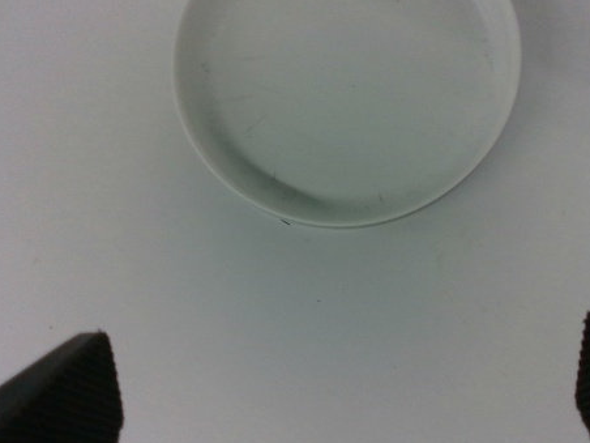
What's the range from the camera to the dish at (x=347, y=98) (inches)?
13

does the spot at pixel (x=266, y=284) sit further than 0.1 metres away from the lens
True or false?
True.

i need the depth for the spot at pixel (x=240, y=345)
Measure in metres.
0.31

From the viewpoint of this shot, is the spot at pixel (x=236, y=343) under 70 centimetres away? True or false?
True.

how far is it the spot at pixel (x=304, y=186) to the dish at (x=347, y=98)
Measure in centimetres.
6

